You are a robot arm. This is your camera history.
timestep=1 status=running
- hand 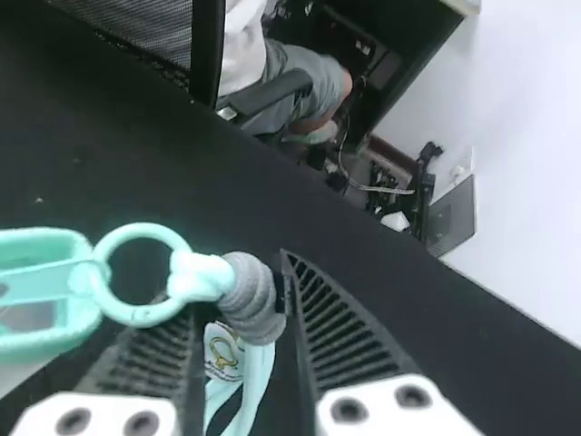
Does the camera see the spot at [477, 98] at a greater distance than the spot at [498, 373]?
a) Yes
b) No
a
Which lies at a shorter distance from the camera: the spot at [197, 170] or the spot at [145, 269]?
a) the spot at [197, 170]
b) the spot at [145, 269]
b
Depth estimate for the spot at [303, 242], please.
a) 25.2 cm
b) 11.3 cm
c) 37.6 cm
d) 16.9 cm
c
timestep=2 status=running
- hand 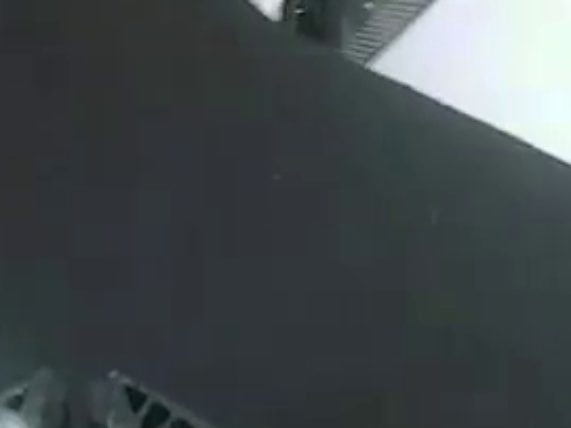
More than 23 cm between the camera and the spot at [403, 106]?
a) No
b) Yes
b
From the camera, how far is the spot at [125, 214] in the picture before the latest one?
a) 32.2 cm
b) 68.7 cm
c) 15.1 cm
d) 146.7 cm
a
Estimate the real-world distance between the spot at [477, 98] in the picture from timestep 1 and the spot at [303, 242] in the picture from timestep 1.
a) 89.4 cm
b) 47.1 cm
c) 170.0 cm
a
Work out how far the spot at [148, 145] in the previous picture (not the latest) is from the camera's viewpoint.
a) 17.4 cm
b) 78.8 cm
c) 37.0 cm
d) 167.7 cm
c
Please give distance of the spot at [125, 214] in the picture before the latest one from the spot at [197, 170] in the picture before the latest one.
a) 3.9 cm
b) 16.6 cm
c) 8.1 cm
c
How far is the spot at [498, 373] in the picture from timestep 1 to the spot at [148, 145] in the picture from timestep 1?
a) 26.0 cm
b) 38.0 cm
b
